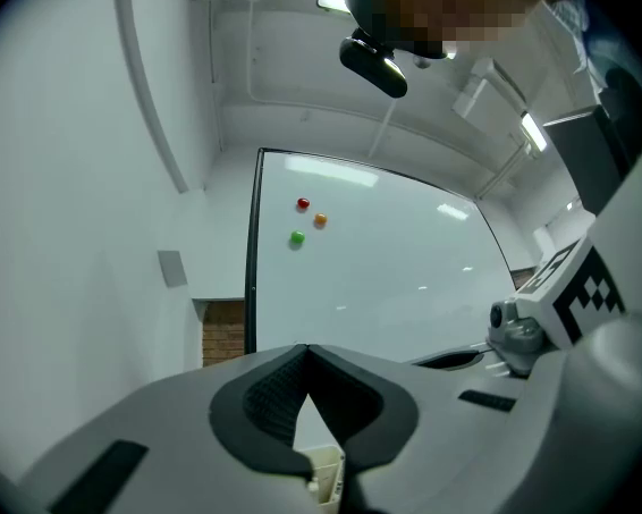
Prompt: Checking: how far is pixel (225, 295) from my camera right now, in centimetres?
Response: 90.0 cm.

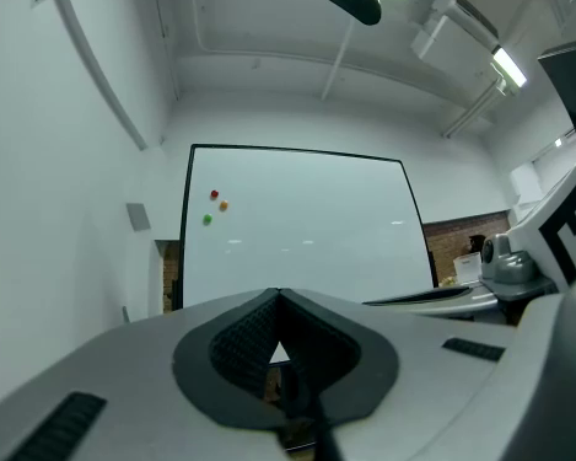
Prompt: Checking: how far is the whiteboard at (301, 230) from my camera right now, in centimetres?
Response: 73.5 cm.

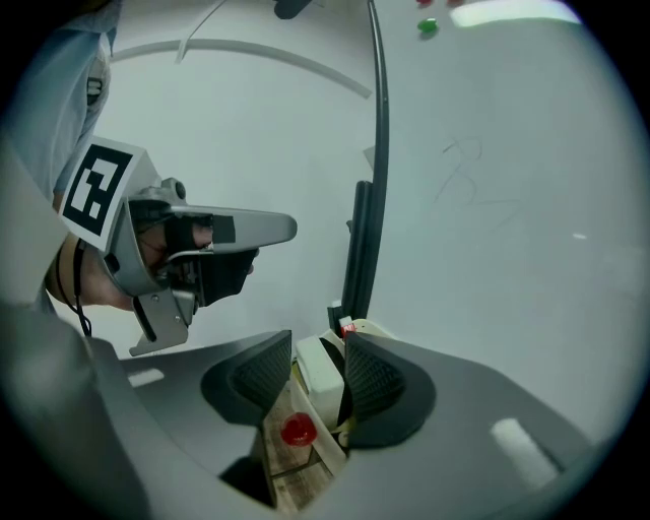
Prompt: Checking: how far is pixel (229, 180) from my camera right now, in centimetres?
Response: 56.7 cm.

